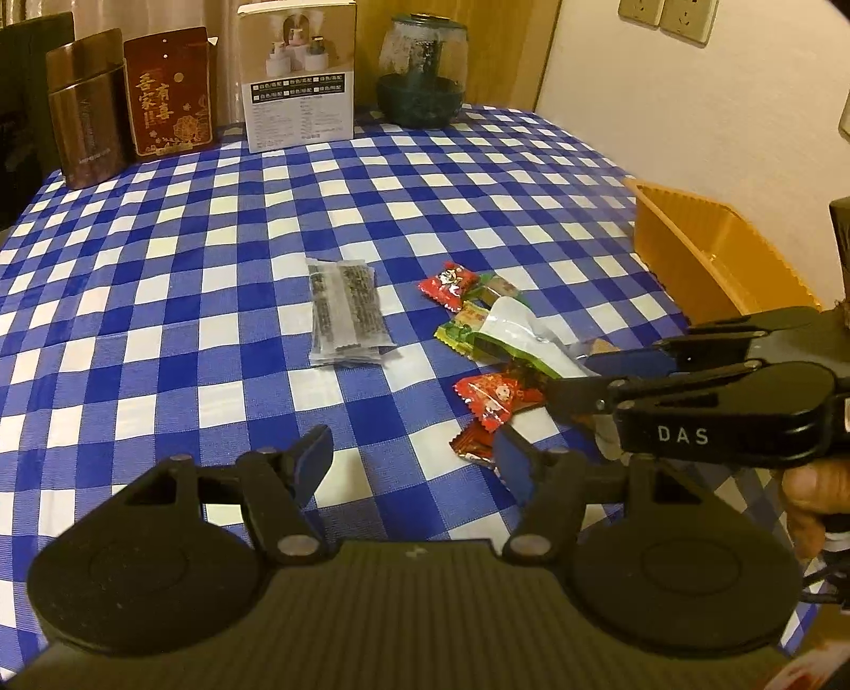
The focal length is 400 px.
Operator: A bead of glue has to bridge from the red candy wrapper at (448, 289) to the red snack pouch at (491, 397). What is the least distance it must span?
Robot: roughly 0.061m
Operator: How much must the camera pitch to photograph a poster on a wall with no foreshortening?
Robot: roughly 49 degrees
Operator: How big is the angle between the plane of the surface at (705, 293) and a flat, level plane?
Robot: roughly 67 degrees
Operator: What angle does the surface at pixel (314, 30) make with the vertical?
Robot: roughly 1 degree
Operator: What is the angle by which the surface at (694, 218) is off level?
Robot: roughly 74 degrees
